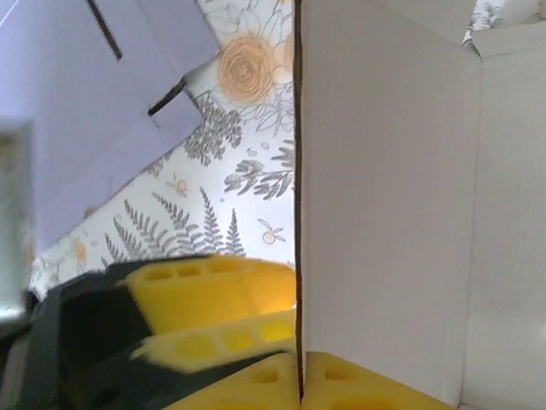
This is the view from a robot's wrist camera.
the spot at pixel (277,44) further than 30 cm from cam
1. Yes 2. No
2. No
Please compare the spot at pixel (10,332) and the spot at pixel (173,120) and say which is nearer to the camera.
1. the spot at pixel (10,332) 2. the spot at pixel (173,120)
1. the spot at pixel (10,332)
How far is the spot at pixel (523,320) from where the picture was taken?
1. 21.5 cm 2. 10.8 cm
1. 21.5 cm
The spot at pixel (112,205) or the spot at pixel (237,6), farther from camera?
1. the spot at pixel (112,205) 2. the spot at pixel (237,6)
1. the spot at pixel (112,205)
Tell me how far into the scene the spot at pixel (282,172) sits, measured from the camera.
1. 15.5 cm 2. 27.1 cm
2. 27.1 cm
Say how far the spot at pixel (173,120) is from the spot at pixel (277,44).
1. 8.6 cm 2. 16.9 cm 3. 33.2 cm 4. 4.4 cm
1. 8.6 cm
